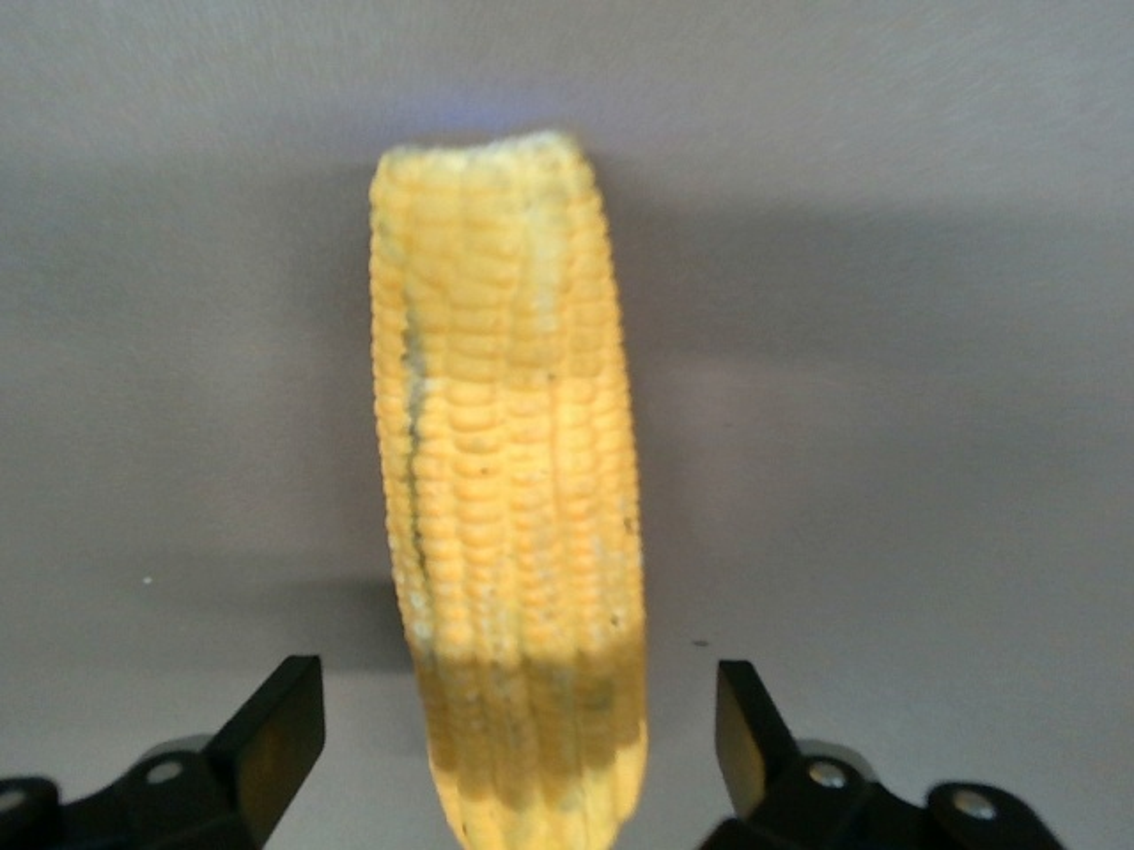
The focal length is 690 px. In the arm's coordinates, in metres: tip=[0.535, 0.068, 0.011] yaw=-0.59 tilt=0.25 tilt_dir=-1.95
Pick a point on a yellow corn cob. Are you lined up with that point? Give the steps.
Yellow corn cob: pixel (509, 505)
Spot straight below the gripper: (526, 677)
Gap right in the image ≈ -0.001 m
Gap up in the image ≈ 0.059 m
Image right, in the arm's axes = (cos(yaw), sin(yaw)) = (cos(-0.59), sin(-0.59)) = (0.831, -0.556)
Image up, in the arm's axes = (-sin(yaw), cos(yaw)) = (0.556, 0.831)
Move = gap right × image right + gap up × image up = -0.001 × (0.831, -0.556) + 0.059 × (0.556, 0.831) = (0.032, 0.050) m
Goal = tip + move = (0.535, 0.068) + (0.032, 0.050) = (0.567, 0.118) m
Distance to move = √(0.032² + 0.050²) = 0.059 m
Lined up (within 0.02 m)? 0.059 ≥ 0.02, so no
